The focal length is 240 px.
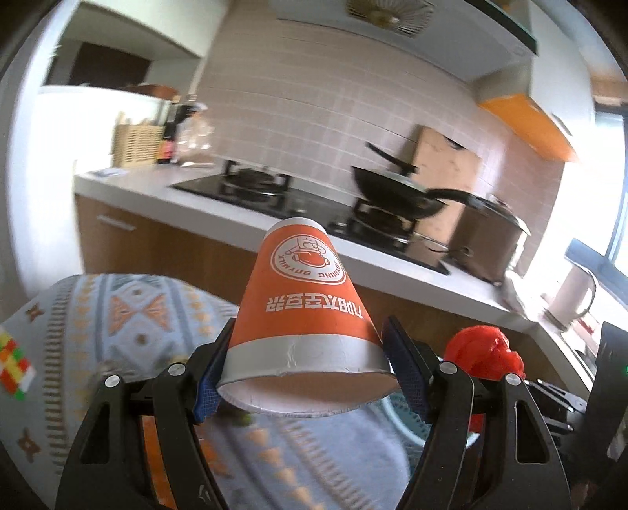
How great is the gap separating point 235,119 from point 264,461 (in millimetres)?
1085

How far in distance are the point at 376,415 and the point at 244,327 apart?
281mm

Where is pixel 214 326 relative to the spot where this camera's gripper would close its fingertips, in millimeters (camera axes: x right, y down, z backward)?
(-141, 60, -182)

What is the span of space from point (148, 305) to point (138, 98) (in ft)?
2.412

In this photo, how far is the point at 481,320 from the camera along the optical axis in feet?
1.584

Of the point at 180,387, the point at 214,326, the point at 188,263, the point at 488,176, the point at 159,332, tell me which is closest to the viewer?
the point at 180,387

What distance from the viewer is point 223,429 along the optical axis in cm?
19.5

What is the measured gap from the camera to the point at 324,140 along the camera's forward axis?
2.893ft

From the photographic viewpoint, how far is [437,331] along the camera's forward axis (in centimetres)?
52.3

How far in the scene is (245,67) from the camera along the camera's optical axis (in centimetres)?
75.3

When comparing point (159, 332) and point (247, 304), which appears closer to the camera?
point (247, 304)

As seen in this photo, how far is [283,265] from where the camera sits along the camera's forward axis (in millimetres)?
126

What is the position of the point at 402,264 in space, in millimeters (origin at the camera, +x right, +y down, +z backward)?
(191, 9, -495)

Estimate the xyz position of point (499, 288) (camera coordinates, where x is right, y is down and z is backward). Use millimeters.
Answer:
(608, 93, -616)

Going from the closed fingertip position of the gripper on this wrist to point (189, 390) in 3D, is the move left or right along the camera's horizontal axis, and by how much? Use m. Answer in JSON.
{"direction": "left", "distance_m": 0.042}

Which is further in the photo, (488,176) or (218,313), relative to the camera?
(488,176)

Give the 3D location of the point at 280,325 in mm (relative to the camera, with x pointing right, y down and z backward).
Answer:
(-12, 25, -88)

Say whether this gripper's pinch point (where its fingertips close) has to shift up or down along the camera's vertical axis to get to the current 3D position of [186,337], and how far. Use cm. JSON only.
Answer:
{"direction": "down", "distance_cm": 6.9}

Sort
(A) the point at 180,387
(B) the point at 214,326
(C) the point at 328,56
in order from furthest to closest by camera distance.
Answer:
1. (C) the point at 328,56
2. (B) the point at 214,326
3. (A) the point at 180,387

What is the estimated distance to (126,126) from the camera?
475 mm

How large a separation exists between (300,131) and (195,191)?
1.867 ft

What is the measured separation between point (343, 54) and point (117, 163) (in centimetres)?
93.6

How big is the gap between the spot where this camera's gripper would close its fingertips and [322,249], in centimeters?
4.5

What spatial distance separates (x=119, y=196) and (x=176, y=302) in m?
0.338

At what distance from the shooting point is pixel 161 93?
0.634 meters

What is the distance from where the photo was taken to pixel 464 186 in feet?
2.847

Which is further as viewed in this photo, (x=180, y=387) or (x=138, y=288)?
(x=138, y=288)
